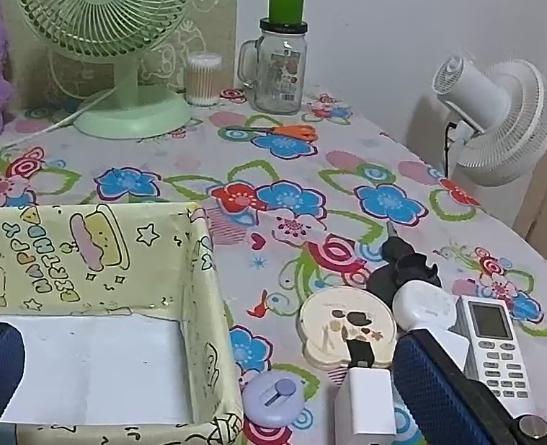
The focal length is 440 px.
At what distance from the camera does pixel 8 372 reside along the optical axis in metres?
0.091

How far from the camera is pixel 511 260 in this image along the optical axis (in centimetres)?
41.1

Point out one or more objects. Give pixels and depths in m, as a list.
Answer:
- cotton-swab tub (205, 76): 0.648 m
- small purple disc (274, 399): 0.254 m
- smaller white charger (364, 413): 0.221 m
- white remote (494, 345): 0.290 m
- yellow cartoon-print fabric box (58, 264): 0.254 m
- green lid (286, 9): 0.583 m

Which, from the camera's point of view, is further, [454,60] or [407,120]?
[407,120]

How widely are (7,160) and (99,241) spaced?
32.1 centimetres

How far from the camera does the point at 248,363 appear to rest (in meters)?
0.284

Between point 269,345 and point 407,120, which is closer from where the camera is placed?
point 269,345

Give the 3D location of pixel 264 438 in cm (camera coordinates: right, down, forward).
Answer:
(-0.1, 12.8, 24.0)

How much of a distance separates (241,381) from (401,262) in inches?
6.82

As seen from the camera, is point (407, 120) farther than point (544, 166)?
No

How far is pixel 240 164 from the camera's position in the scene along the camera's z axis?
516mm

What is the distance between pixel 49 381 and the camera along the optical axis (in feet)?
0.780

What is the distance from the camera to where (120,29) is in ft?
1.435

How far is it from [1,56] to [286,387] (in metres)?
0.561

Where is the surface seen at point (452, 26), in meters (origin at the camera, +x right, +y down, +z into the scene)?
(0.424, -0.433, 0.883)

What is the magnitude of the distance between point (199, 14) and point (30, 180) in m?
0.400

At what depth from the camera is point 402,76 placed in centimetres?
90.1

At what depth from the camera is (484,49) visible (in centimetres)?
96.0
